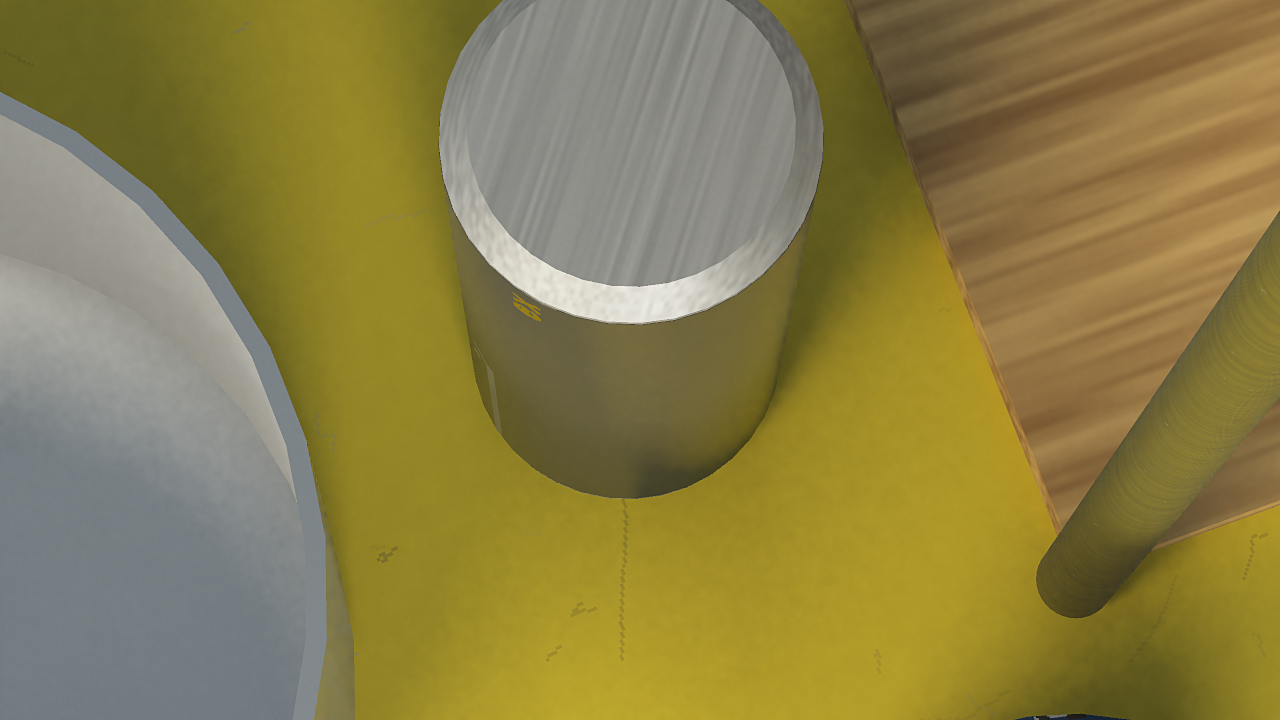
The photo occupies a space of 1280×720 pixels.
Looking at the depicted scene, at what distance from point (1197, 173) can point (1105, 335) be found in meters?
0.034

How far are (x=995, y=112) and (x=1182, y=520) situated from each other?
7.8 cm

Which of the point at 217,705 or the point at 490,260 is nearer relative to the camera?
the point at 490,260

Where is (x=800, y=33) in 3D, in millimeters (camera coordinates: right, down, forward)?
(28, -58, 629)

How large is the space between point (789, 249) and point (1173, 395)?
0.197ft

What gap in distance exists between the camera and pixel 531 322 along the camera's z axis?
499mm

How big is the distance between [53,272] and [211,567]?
0.194ft

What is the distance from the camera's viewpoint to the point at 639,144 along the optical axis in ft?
1.588

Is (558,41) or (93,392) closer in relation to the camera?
(558,41)

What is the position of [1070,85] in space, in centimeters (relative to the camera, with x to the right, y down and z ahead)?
(7.5, -4.8, 61.9)

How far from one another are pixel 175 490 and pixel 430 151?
75 millimetres

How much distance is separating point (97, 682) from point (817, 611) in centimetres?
12.2

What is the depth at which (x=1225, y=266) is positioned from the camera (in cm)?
61.2

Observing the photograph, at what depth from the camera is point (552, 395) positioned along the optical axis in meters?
0.538

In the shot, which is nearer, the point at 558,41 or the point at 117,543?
the point at 558,41

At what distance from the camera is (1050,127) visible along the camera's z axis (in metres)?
0.618

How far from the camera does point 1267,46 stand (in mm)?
621

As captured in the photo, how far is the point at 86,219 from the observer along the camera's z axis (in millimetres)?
562

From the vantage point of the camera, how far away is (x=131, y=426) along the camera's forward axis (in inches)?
23.90

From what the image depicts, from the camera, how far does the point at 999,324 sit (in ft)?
2.000

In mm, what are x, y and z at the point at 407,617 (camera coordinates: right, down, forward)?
(-40, 44, 604)
